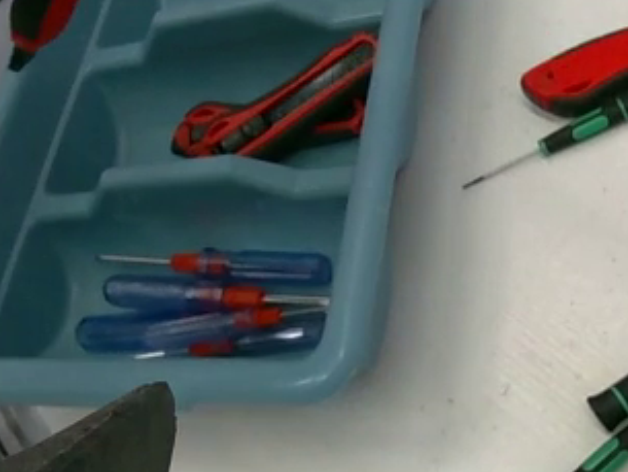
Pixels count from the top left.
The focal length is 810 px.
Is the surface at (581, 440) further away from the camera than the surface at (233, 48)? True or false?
false

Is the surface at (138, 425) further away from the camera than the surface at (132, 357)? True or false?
false

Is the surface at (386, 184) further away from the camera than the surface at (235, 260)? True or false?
false

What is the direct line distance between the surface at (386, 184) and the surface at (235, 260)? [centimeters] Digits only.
13.5

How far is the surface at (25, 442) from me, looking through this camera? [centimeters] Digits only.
53.7

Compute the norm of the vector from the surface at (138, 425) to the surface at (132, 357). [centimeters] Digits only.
37.8

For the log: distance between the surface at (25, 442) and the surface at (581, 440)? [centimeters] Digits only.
35.4

